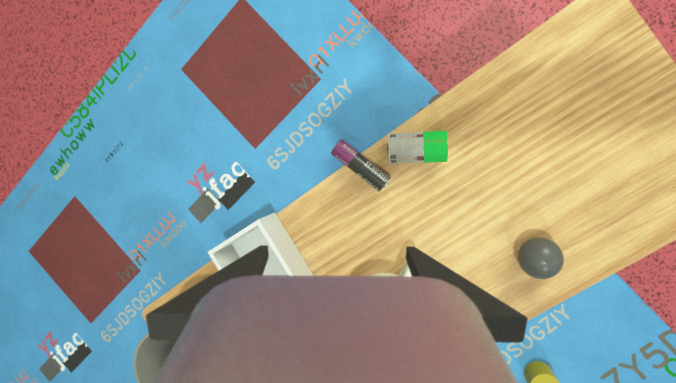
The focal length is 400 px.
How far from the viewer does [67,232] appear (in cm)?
54.9

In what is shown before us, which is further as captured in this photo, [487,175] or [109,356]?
[109,356]

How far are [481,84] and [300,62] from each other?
0.671ft

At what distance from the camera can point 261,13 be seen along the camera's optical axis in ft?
1.534

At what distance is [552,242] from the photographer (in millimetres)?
401

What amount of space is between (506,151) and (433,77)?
652mm

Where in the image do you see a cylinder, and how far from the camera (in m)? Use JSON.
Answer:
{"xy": [539, 373], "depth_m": 0.423}

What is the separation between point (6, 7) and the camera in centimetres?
125.1

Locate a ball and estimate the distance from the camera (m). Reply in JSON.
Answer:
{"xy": [540, 258], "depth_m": 0.393}

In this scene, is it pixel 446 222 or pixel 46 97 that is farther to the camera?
pixel 46 97

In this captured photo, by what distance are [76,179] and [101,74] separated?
2.742ft

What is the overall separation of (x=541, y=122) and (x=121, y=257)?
54.2 centimetres

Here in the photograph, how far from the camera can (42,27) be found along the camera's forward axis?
1.234 meters

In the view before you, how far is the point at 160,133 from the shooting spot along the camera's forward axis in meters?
0.507

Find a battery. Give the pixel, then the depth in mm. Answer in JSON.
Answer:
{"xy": [418, 147], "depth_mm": 414}

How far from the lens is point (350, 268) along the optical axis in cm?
47.4

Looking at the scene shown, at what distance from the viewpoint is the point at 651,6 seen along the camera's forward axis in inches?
36.27

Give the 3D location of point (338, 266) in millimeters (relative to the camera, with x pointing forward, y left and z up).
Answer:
(477, 0, -90)

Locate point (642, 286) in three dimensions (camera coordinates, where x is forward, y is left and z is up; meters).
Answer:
(0.981, -0.747, -0.232)

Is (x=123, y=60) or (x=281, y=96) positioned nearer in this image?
(x=281, y=96)
